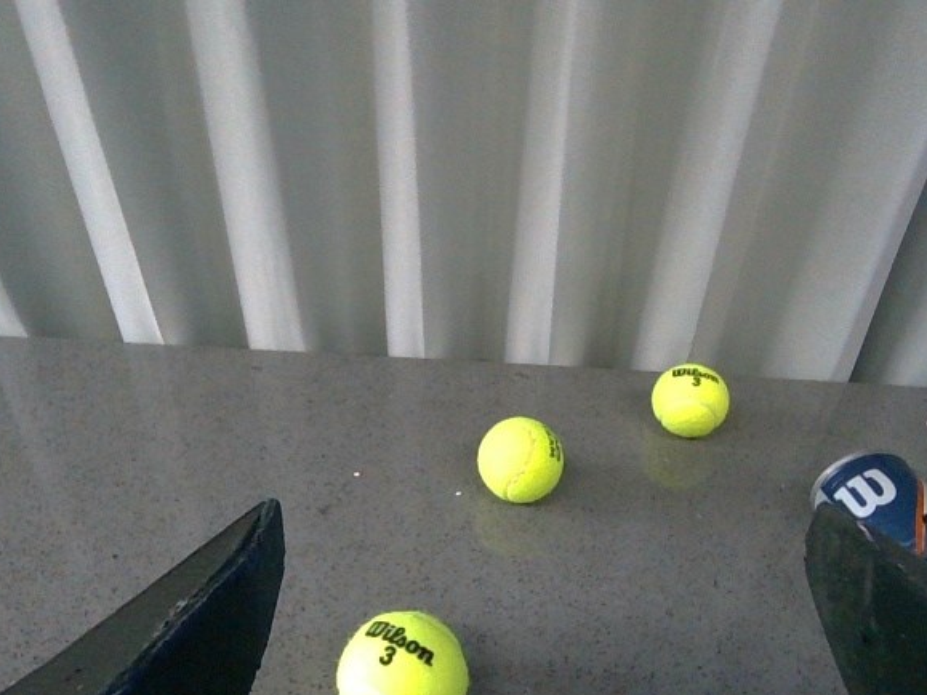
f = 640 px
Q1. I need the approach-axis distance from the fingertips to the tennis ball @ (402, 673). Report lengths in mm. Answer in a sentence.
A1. Along the tool axis, the tennis ball @ (402, 673) sits beyond the tool tip by 124 mm.

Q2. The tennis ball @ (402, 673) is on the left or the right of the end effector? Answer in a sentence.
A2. In the photo, the tennis ball @ (402, 673) is found to the left of the gripper.

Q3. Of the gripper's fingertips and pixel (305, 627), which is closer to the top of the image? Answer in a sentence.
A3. The gripper's fingertips are closer to the top edge than pixel (305, 627).

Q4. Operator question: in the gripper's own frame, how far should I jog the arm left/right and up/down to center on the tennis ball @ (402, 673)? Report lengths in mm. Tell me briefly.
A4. It's 47 mm left and 204 mm down.

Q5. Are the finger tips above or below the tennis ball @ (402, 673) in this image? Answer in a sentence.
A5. In the image, the finger tips are above the tennis ball @ (402, 673).

